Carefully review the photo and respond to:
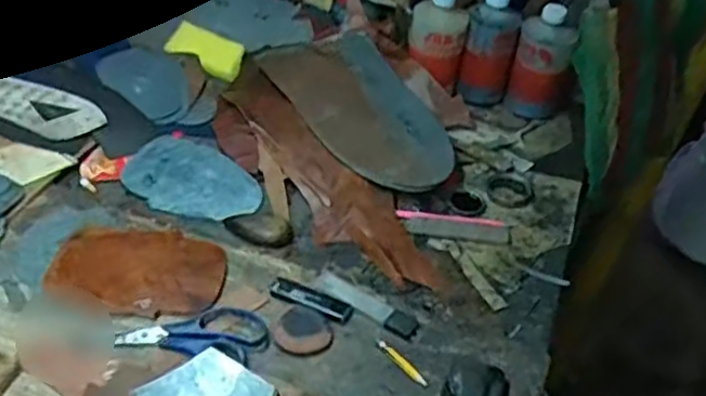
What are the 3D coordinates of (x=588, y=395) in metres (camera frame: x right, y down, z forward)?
(0.524, 0.439, 1.597)

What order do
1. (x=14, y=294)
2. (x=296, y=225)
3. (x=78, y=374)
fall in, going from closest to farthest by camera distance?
(x=78, y=374) → (x=14, y=294) → (x=296, y=225)

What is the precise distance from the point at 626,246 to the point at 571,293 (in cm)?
16.8

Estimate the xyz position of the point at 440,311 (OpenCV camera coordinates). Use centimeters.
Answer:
(8.7, 11.3, 71.6)

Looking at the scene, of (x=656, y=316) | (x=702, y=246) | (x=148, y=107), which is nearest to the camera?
(x=148, y=107)

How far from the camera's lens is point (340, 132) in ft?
2.858

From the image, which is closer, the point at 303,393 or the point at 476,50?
the point at 303,393

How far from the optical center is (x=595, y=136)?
91.5 cm

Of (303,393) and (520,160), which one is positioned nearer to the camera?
(303,393)

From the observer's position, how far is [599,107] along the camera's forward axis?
2.936 feet

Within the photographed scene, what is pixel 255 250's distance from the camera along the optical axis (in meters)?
0.763

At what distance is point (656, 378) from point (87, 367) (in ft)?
4.489

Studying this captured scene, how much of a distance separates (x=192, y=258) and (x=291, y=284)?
103mm

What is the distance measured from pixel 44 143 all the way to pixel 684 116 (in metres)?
0.902

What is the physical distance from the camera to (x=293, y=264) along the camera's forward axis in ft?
2.431

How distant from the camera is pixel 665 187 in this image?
6.500 feet

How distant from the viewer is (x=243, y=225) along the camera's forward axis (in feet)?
2.586

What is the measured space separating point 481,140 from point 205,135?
1.172 ft

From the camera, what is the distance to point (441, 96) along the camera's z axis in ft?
3.135

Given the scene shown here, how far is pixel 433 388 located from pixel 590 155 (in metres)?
0.421

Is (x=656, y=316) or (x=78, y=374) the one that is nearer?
(x=78, y=374)

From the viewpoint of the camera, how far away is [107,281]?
691 mm

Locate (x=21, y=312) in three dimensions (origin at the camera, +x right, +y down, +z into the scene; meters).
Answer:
(-0.308, 0.106, 0.666)
